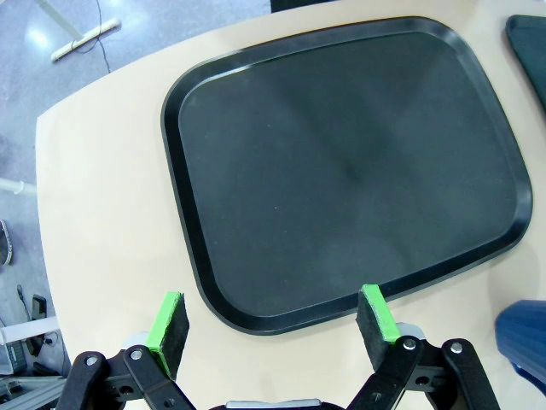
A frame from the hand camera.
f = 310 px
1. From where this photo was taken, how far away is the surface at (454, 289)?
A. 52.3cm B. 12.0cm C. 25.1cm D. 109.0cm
C.
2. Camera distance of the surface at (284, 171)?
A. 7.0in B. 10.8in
B.
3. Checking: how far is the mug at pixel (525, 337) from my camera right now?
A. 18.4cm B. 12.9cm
A.
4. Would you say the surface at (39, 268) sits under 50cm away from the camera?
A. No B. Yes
A.
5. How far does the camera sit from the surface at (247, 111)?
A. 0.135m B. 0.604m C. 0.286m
C.
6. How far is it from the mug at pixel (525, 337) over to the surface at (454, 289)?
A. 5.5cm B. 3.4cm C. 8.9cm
C.
